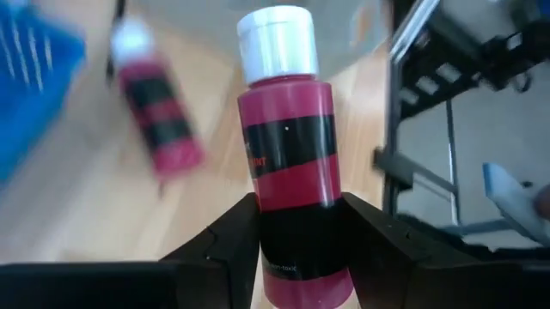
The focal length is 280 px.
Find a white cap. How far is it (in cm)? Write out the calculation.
Position in the image: (276, 28)
Edge pixels: (239, 48), (313, 37)
Apparent size = sqrt((313 - 239)^2 + (48 - 37)^2) = 75 px
Physical size ≈ 2.5 cm
Distance from the camera = focal length * physical size / apparent size = 280 * 2.5 / 75 = 9.3 cm
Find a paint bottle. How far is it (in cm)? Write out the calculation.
Position in the image: (285, 104)
Edge pixels: (249, 163), (336, 153)
Apparent size = sqrt((336 - 249)^2 + (163 - 153)^2) = 88 px
Physical size ≈ 2.9 cm
Distance from the camera = focal length * physical size / apparent size = 280 * 2.9 / 88 = 9.2 cm
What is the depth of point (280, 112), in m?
0.085
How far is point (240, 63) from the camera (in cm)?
24.9
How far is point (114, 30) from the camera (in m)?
0.204
